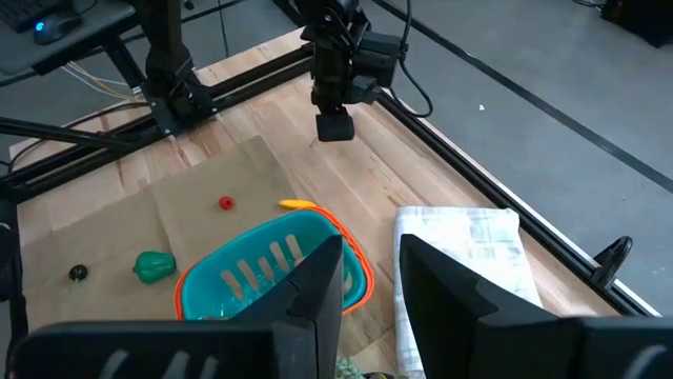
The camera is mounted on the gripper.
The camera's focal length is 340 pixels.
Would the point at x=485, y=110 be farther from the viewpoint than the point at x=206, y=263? yes
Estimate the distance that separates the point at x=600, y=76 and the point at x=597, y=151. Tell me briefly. 0.71 m or so.
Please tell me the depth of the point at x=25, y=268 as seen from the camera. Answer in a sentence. I'd estimate 0.58 m.
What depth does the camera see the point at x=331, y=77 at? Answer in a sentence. The depth is 0.58 m.
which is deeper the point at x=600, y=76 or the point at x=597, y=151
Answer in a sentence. That's the point at x=600, y=76.
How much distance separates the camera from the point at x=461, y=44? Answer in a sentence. It's about 2.48 m away.
